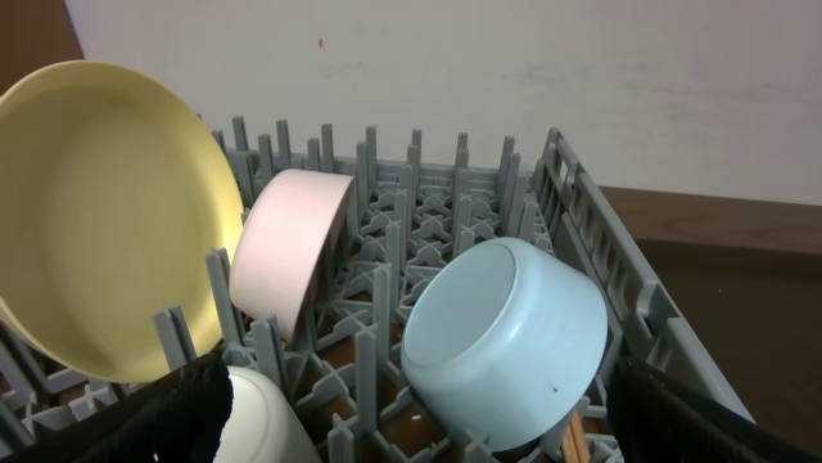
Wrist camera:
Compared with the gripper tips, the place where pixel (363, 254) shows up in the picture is higher.
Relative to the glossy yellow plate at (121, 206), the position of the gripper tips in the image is lower.
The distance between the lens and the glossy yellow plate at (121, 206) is 26 centimeters.
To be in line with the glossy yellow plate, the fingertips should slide 18 centimeters left.
